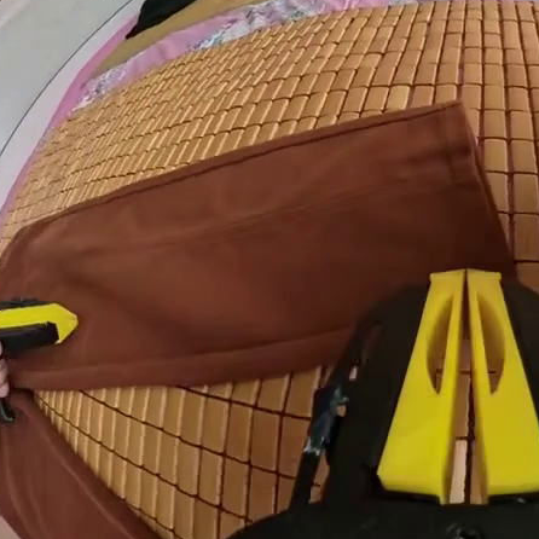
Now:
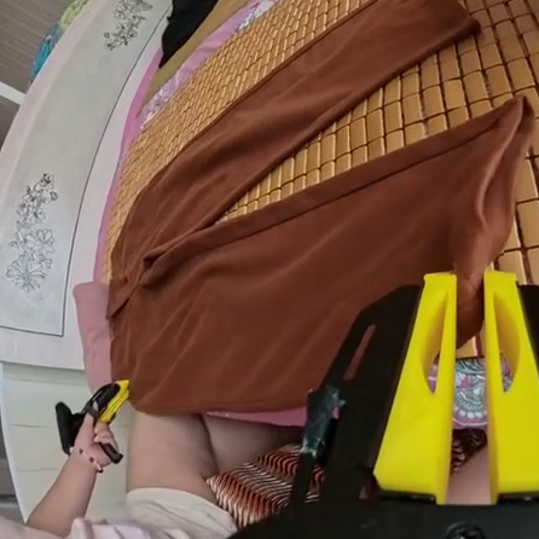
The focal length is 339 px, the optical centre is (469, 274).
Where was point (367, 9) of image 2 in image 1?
[347, 137]
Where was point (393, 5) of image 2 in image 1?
[388, 158]
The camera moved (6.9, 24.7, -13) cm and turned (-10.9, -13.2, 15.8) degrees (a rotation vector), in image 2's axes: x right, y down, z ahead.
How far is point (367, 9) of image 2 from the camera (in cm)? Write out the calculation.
Match in image 1: (347, 137)
Lens distortion: too large to triangulate
Depth: about 40.1 cm
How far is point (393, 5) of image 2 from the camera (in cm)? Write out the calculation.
Match in image 1: (388, 158)
Lens distortion: too large to triangulate
Depth: about 38.0 cm
